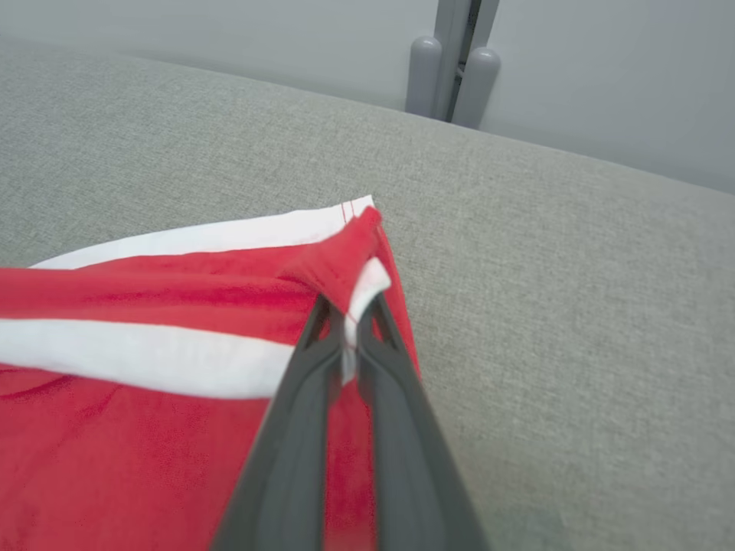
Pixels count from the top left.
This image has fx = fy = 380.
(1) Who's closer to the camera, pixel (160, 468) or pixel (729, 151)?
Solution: Pixel (160, 468) is the nearer one.
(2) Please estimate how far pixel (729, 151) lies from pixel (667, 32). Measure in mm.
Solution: Approximately 176 millimetres.
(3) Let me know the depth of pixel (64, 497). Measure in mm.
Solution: I'd say 127 millimetres.
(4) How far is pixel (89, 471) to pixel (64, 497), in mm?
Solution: That's roughly 11 millimetres.
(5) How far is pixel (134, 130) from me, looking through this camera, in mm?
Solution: It's 234 millimetres away.
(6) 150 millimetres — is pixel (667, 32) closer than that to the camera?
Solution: nope
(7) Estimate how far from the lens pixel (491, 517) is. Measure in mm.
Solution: Roughly 140 millimetres from the viewpoint.
